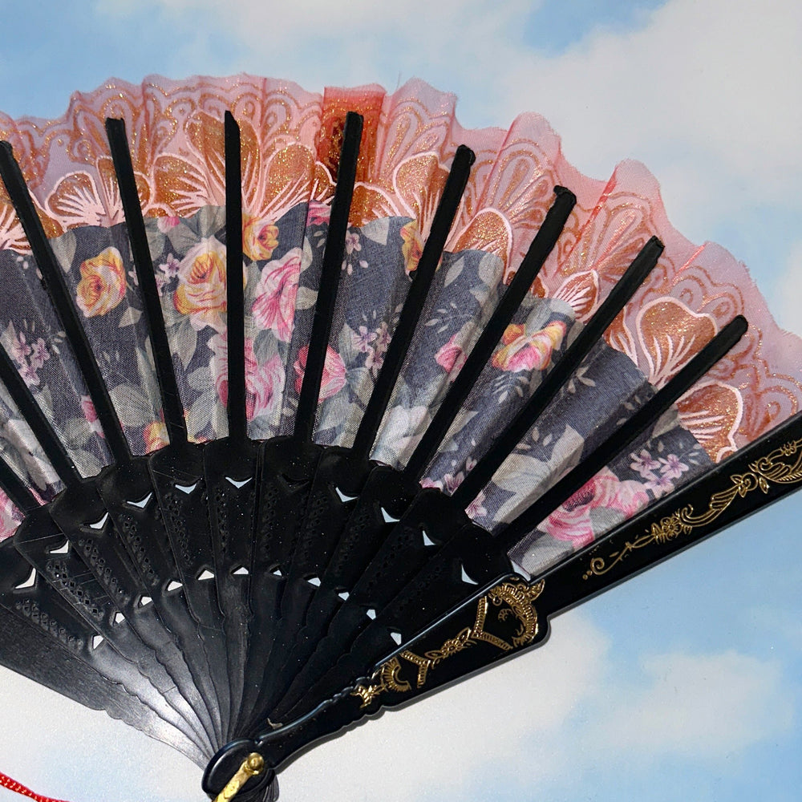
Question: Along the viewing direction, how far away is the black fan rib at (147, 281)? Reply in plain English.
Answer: The depth of the black fan rib at (147, 281) is 44.5 centimeters.

